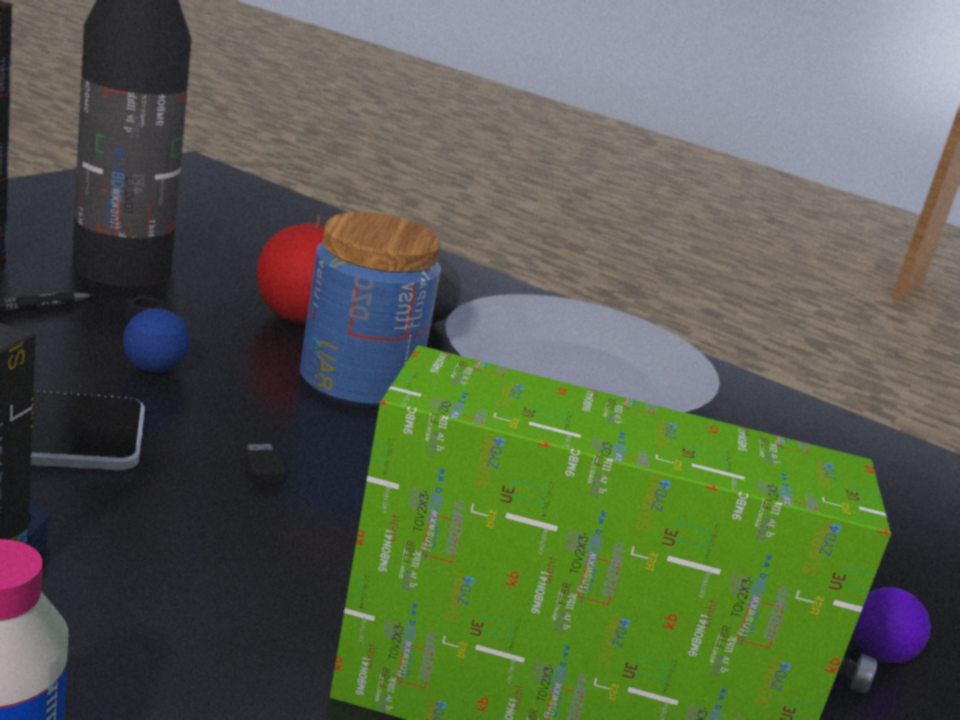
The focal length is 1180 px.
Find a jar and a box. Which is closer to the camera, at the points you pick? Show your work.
Jar: pixel (368, 304), depth ≈ 75.8 cm
Box: pixel (596, 557), depth ≈ 47.7 cm
Depths: 47.7 < 75.8
Answer: box
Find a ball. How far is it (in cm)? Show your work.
Position in the image: (156, 340)
Edge pixels: (123, 341), (189, 341)
Size in the image = 189 − 123 = 66 px
Actual size ≈ 4.1 cm
Depth = focal length × actual size / size in the image = 1180 × 4.1 / 66 = 73.3 cm
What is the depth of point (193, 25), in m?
5.358
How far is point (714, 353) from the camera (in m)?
2.848
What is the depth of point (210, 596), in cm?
58.0
